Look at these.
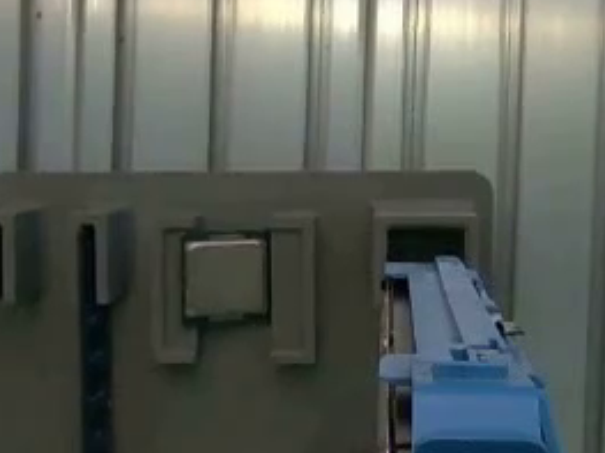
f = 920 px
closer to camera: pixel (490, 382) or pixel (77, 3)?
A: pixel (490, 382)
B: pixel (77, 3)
A
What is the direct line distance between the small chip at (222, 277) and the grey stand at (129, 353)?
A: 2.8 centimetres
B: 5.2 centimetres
B
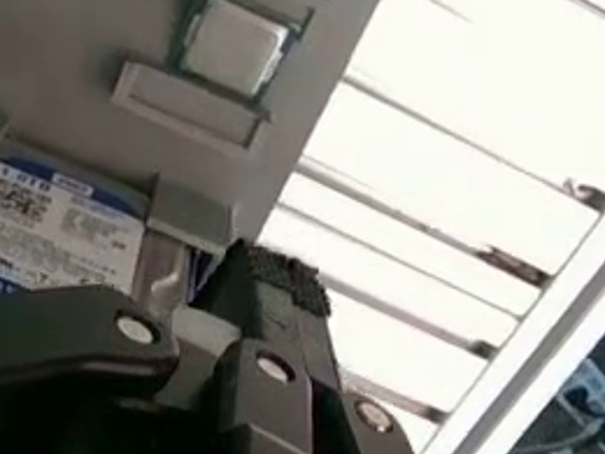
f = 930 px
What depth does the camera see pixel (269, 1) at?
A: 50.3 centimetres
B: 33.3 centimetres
B
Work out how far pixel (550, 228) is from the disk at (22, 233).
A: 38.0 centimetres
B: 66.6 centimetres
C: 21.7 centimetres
C
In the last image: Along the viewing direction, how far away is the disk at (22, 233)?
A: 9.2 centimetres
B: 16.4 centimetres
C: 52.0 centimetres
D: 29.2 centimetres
D
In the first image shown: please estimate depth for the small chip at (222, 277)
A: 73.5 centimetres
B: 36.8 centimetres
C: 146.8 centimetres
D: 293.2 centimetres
B
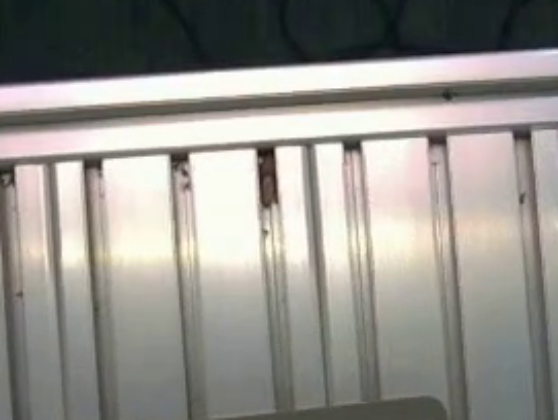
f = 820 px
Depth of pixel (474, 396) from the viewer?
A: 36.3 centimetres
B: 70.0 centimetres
A
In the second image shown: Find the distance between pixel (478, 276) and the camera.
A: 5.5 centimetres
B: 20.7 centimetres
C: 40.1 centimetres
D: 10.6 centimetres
C
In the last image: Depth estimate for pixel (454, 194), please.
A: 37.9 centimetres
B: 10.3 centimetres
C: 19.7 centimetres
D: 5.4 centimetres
A
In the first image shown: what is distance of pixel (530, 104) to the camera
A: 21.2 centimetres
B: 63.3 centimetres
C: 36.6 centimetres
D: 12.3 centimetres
C
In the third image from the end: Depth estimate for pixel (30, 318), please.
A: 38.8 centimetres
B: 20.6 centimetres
A
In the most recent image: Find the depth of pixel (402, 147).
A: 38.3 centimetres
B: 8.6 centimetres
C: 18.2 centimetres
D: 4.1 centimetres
A
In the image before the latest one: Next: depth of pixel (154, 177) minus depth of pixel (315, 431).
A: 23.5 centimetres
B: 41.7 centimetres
A
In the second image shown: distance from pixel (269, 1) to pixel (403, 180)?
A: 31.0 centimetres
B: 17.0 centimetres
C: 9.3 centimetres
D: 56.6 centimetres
C
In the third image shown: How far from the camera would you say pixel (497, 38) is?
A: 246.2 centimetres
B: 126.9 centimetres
B
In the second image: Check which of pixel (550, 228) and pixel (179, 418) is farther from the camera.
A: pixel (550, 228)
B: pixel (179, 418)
A
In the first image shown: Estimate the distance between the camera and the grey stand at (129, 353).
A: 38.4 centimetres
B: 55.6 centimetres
A
